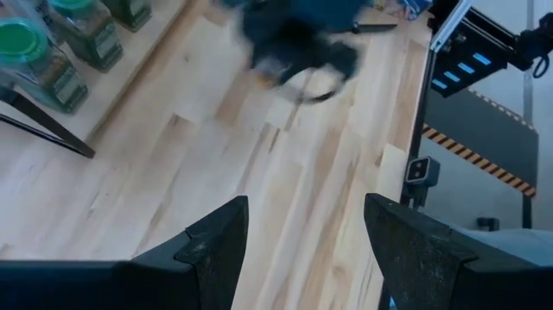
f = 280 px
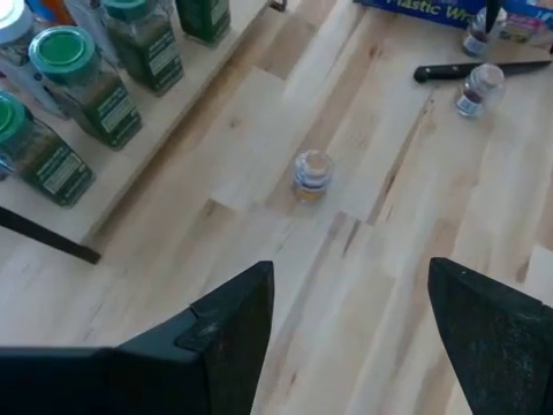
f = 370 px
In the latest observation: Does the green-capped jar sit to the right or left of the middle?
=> left
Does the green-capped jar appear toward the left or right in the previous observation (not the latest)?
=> left
